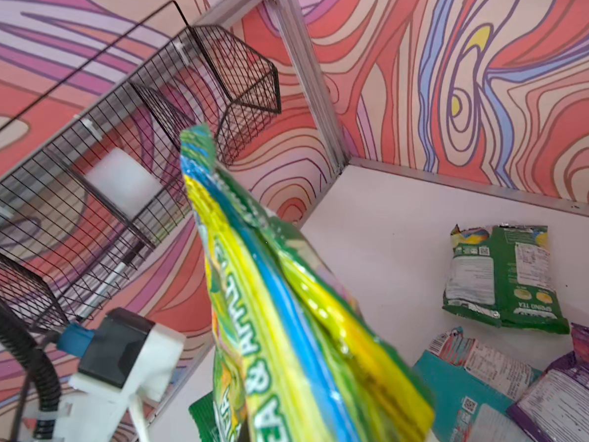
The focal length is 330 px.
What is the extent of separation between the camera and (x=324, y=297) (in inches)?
2.67

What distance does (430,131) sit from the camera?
23.64 inches

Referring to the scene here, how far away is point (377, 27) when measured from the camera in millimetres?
529

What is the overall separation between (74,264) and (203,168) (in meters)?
0.475

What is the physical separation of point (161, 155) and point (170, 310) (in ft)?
0.863

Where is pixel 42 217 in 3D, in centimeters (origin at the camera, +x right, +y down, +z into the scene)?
(-31.7, -0.5, 41.9)

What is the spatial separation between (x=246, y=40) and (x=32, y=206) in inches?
15.44

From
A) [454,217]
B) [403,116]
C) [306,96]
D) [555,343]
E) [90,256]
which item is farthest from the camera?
[306,96]

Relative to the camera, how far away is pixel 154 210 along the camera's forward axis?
35.2cm

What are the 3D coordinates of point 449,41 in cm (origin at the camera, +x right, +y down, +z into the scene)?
(22.4, -24.2, 47.3)

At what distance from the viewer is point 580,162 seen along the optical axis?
47.1 centimetres

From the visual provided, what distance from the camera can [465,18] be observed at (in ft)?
1.445

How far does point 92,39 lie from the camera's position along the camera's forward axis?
0.414 m

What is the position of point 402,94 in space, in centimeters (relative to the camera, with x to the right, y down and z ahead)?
(19.2, -21.1, 58.5)

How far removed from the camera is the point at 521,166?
1.744 ft

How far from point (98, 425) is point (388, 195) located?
0.574 m

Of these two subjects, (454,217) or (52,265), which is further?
(454,217)

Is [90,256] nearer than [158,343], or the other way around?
[158,343]

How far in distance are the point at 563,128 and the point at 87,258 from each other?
27.09 inches

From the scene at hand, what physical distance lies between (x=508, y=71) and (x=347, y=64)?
26.9 centimetres

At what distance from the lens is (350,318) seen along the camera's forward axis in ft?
0.218

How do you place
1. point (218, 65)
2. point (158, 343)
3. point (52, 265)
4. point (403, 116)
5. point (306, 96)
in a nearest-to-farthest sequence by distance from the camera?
1. point (158, 343)
2. point (52, 265)
3. point (218, 65)
4. point (403, 116)
5. point (306, 96)

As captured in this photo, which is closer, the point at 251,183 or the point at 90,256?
the point at 90,256
